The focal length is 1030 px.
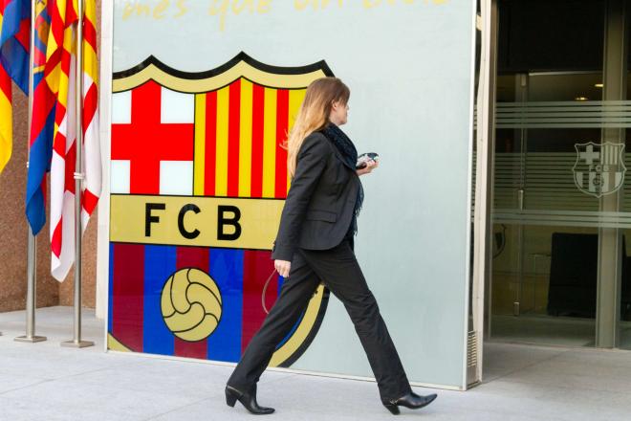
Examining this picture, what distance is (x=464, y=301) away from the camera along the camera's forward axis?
6.39m

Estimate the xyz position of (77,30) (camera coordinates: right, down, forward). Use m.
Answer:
(-1.79, -1.36, 7.74)

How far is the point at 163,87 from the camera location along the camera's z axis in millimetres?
7336

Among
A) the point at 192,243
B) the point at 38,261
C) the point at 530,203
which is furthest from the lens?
the point at 38,261

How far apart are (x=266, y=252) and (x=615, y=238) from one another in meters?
3.17

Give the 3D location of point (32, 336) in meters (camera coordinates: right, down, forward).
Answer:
(-2.24, 0.99, 8.11)

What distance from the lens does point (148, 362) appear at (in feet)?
23.9

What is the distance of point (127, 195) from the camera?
24.5 ft

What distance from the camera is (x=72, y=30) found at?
782 cm

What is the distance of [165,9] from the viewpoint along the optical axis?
7.36 metres

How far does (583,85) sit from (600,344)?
2159 millimetres

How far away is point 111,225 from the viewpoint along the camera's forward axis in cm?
752

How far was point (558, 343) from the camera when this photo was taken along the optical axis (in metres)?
8.59

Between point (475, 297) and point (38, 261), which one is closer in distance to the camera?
point (475, 297)

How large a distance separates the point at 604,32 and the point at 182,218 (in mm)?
3891

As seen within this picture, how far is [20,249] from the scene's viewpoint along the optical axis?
34.1 feet

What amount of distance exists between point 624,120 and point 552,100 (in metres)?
0.61

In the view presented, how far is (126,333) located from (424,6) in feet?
10.4

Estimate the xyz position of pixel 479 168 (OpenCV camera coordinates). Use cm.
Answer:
(104, -26, 652)

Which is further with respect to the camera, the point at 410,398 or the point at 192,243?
the point at 192,243

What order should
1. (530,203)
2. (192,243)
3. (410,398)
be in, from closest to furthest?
1. (410,398)
2. (192,243)
3. (530,203)

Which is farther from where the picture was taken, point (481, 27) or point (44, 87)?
point (44, 87)

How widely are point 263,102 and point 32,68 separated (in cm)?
211
